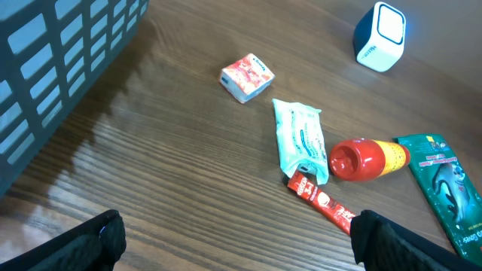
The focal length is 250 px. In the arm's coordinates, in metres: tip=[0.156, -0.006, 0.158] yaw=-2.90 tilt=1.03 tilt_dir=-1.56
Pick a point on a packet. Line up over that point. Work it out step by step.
Packet: at (298, 127)
Going straight down, the gripper lands at: (174, 255)
Error right in the image ≈ 0.140 m
Error up in the image ≈ 0.161 m
Image right, in the arm's axes = (cos(yaw), sin(yaw)) = (cos(-2.90), sin(-2.90)) = (-0.971, -0.239)
Image up, in the arm's axes = (-sin(yaw), cos(yaw)) = (0.239, -0.971)
Move = error right × image right + error up × image up = 0.140 × (-0.971, -0.239) + 0.161 × (0.239, -0.971) = (-0.097, -0.190) m
New position = tip + move = (0.156, -0.006) + (-0.097, -0.190) = (0.059, -0.196) m
Length of the move = √((-0.097)² + (-0.190)²) = 0.213 m
Lined up before the move (within 0.02 m)? 0.213 ≥ 0.02, so no
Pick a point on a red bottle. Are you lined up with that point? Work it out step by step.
Red bottle: at (364, 158)
Going straight down, the gripper lands at: (174, 255)
Error right in the image ≈ 0.219 m
Error up in the image ≈ 0.118 m
Image right, in the arm's axes = (cos(yaw), sin(yaw)) = (cos(-2.90), sin(-2.90)) = (-0.971, -0.239)
Image up, in the arm's axes = (-sin(yaw), cos(yaw)) = (0.239, -0.971)
Move = error right × image right + error up × image up = 0.219 × (-0.971, -0.239) + 0.118 × (0.239, -0.971) = (-0.184, -0.167) m
New position = tip + move = (0.156, -0.006) + (-0.184, -0.167) = (-0.028, -0.173) m
Length of the move = √((-0.184)² + (-0.167)²) = 0.248 m
Lined up (within 0.02 m)? 0.248 ≥ 0.02, so no
